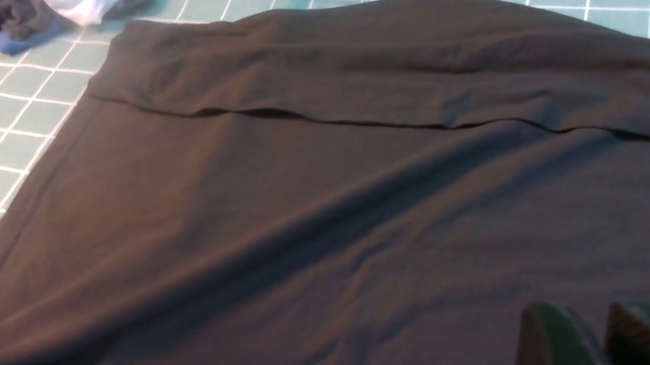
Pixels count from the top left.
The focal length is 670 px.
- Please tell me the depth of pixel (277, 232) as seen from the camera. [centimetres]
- about 44.1 cm
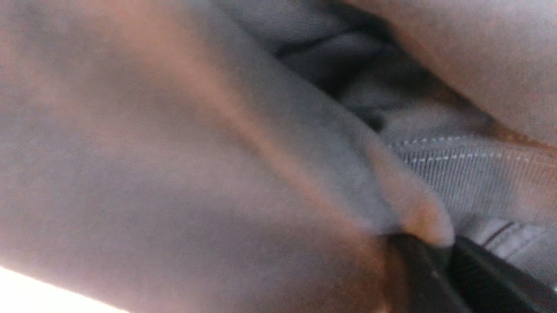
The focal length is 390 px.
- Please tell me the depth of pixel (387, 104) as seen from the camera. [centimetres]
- about 11.6 cm
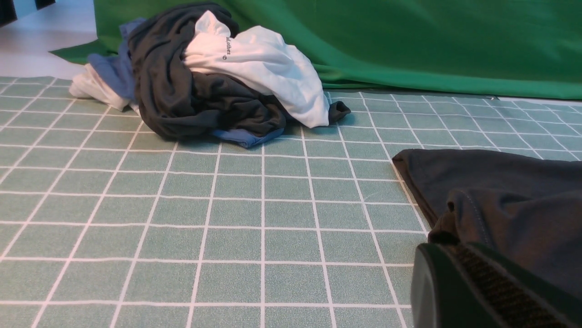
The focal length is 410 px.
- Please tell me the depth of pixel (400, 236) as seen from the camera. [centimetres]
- about 35.8 cm
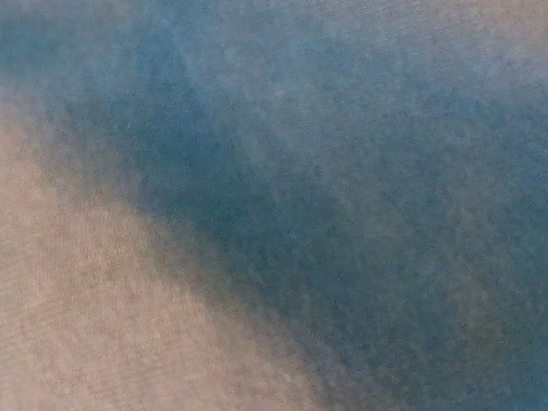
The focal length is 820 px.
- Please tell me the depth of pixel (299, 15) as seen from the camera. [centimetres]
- about 11.2 cm
